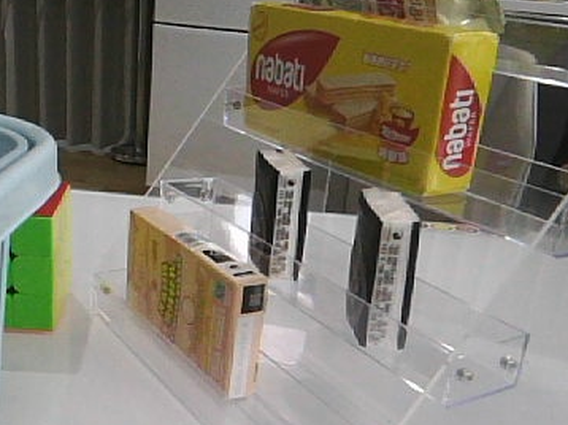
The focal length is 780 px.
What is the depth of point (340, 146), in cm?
50.6
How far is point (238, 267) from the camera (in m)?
0.488
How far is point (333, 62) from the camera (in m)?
0.499
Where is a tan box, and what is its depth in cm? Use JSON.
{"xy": [202, 295], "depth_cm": 50.7}
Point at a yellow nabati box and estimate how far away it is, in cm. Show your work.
Location: (381, 97)
Opposite edges: (355, 170), (376, 18)
Apparent span = √((376 - 355)² + (170 - 18)²) = 153 px
Physical span ≈ 9.1 cm
Distance from the camera = focal length × physical span / apparent span = 780 × 9.1 / 153 = 46.4 cm
